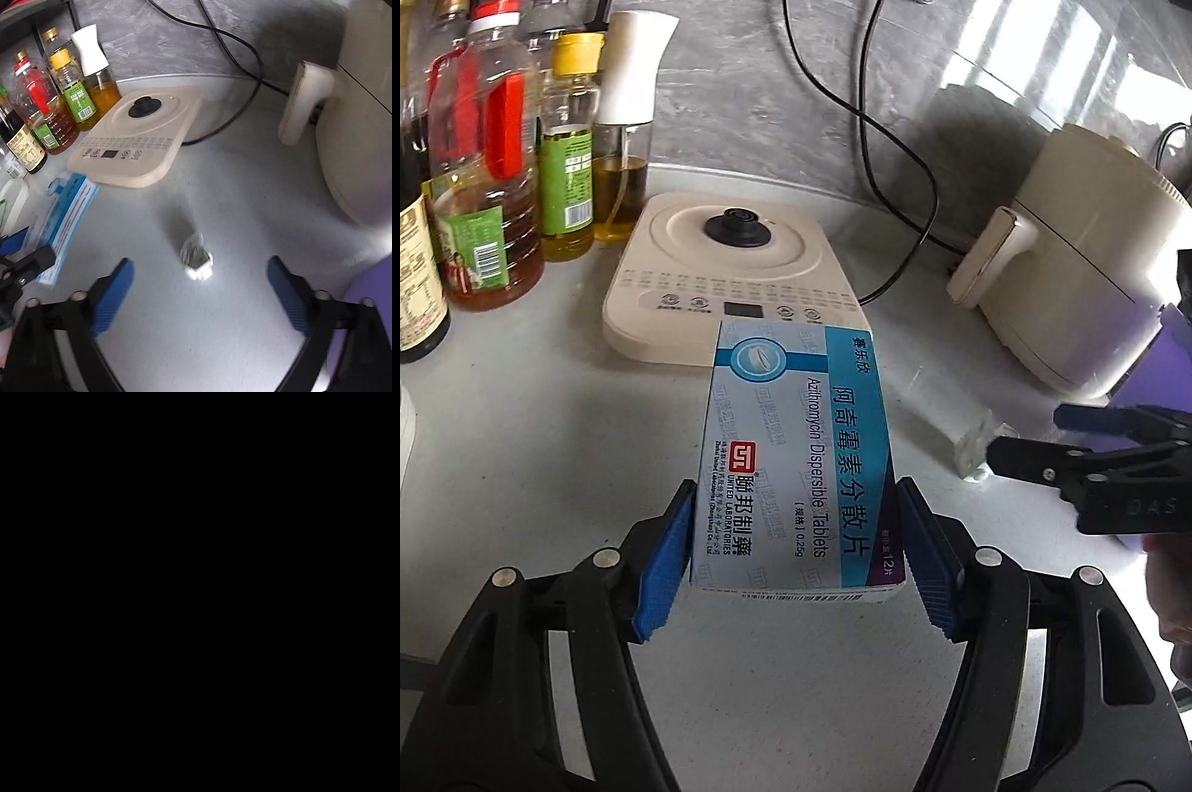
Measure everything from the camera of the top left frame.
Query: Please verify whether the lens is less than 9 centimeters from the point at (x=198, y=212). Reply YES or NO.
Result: NO.
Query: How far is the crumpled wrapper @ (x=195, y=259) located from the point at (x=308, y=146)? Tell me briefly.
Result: Going straight from the crumpled wrapper @ (x=195, y=259) to the point at (x=308, y=146) covers 22.9 centimeters.
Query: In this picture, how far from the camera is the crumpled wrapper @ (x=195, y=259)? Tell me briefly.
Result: Relative to the camera, the crumpled wrapper @ (x=195, y=259) sits at a depth of 12.7 centimeters.
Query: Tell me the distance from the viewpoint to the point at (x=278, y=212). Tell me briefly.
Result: In camera coordinates, the point at (x=278, y=212) has a depth of 18.2 centimeters.
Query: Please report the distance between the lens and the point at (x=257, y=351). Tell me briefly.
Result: Looking through the camera, the point at (x=257, y=351) is about 11.1 centimeters away.
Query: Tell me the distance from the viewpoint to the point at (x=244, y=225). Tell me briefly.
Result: From the viewpoint of this photo, the point at (x=244, y=225) is 17.9 centimeters away.
